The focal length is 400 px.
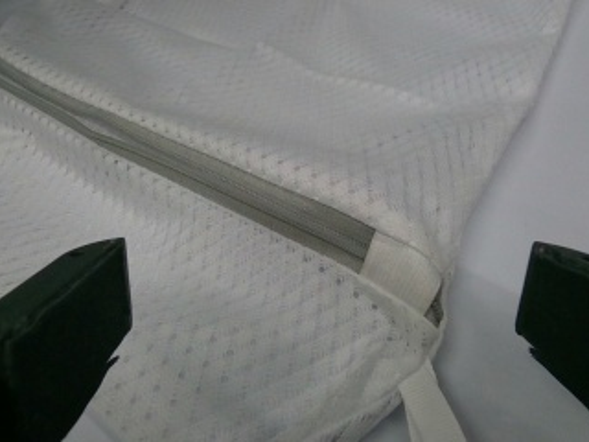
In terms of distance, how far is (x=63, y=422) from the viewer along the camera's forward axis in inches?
2.57

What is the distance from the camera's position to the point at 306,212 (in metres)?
0.138

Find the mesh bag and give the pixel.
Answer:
(262, 277)

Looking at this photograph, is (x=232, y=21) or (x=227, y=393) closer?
(x=227, y=393)

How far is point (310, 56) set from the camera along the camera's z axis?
229mm

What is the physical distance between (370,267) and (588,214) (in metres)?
0.089

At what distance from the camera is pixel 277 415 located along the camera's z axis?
0.357 ft

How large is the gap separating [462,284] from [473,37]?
0.168 m

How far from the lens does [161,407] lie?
0.113 m

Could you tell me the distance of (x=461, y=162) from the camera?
0.164m

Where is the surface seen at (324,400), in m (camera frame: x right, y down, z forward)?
(0.007, 0.042, 0.094)

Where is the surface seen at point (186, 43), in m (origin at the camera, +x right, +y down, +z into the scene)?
(-0.065, -0.108, 0.240)

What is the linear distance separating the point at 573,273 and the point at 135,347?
0.385 feet

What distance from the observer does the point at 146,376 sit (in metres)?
0.119

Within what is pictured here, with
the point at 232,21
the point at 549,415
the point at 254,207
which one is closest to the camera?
the point at 549,415

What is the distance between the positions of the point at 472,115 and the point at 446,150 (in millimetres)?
32

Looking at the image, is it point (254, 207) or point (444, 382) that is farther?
point (254, 207)

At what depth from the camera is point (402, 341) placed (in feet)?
0.337
